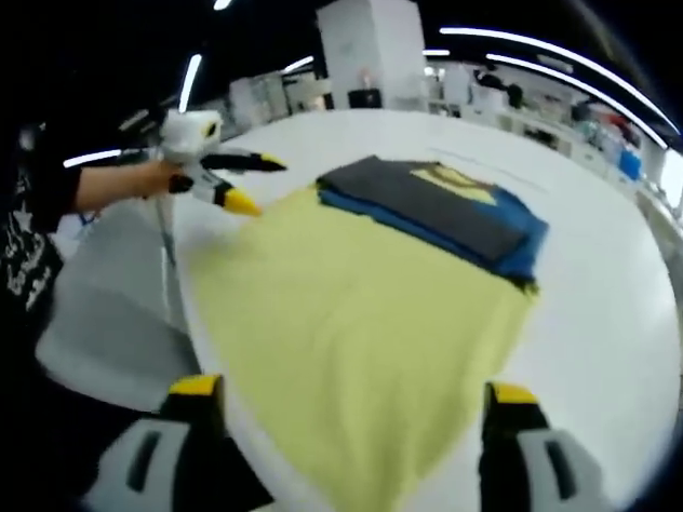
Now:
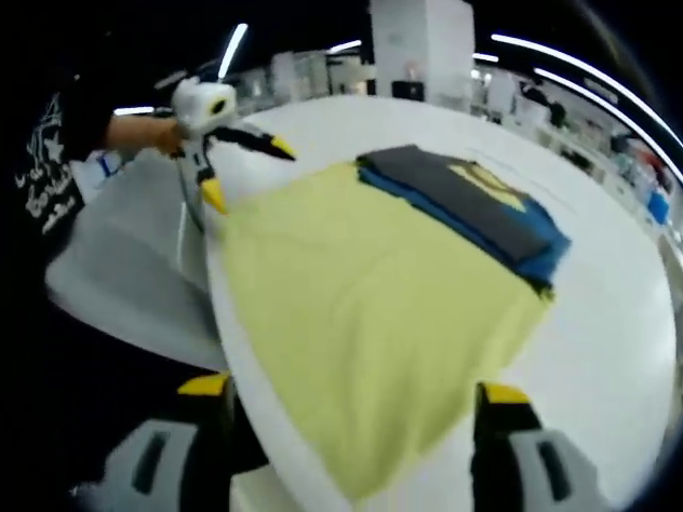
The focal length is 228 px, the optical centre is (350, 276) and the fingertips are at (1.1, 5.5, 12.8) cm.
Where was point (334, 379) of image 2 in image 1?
[321, 415]
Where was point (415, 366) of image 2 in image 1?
[402, 389]
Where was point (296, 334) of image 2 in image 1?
[278, 375]
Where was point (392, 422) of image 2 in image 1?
[386, 448]
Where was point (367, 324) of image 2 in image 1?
[347, 354]
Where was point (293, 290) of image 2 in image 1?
[268, 330]
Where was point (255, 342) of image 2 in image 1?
[240, 388]
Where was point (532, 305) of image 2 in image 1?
[516, 303]
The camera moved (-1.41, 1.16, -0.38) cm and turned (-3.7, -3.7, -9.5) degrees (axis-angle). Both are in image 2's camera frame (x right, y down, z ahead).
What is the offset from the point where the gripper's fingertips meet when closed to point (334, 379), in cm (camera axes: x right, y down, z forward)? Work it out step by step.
Same point in image 1: (321, 415)
Lens distortion: too large to triangulate
Depth: about 14.2 cm
Right of the camera: about -1.1 cm
Down from the camera: about 7.0 cm
Offset = (right, down, depth) - fingertips = (-1.1, 7.0, 14.2) - (1.1, 5.5, 12.8) = (-2.2, 1.5, 1.4) cm
Is that point where the fingertips would close? maybe
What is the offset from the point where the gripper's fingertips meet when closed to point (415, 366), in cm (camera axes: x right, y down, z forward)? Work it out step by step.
Same point in image 1: (402, 389)
Lens distortion: too large to triangulate
Depth: about 14.3 cm
Right of the camera: about 4.4 cm
Down from the camera: about 6.2 cm
Offset = (right, down, depth) - fingertips = (4.4, 6.2, 14.3) - (1.1, 5.5, 12.8) = (3.3, 0.7, 1.5) cm
Is that point where the fingertips would close? no
